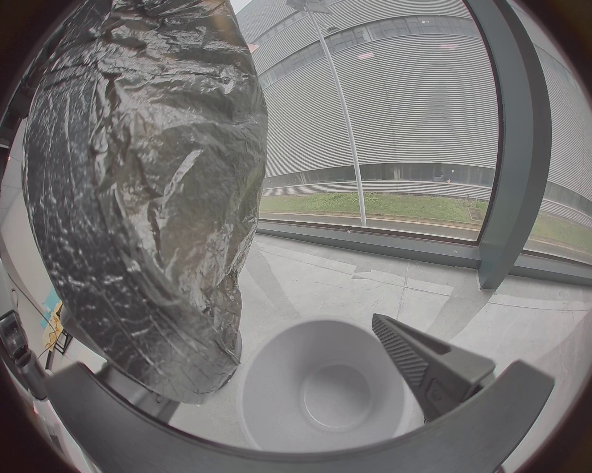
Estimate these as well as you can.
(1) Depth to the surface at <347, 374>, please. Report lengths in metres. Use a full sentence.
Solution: The camera is separated from the surface at <347, 374> by 0.27 m.
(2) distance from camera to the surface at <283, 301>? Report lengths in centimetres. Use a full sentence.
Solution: The surface at <283, 301> is at a depth of 52 cm.
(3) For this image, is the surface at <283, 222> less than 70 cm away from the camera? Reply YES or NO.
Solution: NO
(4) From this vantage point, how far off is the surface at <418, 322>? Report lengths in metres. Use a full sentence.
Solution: The camera sees the surface at <418, 322> at a depth of 0.31 m.
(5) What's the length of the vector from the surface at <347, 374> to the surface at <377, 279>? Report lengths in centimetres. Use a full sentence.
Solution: Taking depth into account, the surface at <347, 374> and the surface at <377, 279> are 29 cm apart.
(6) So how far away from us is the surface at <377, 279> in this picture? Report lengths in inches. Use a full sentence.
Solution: Measured from the camera, the surface at <377, 279> is 18 in away.
